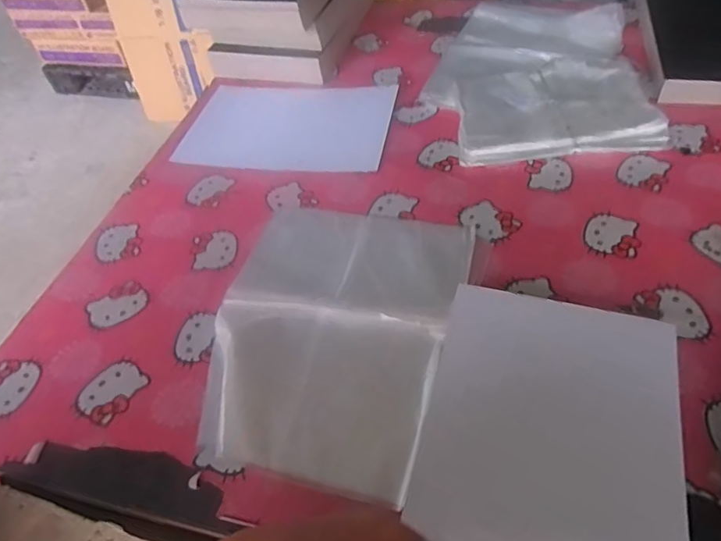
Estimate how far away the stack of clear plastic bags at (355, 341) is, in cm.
68.4
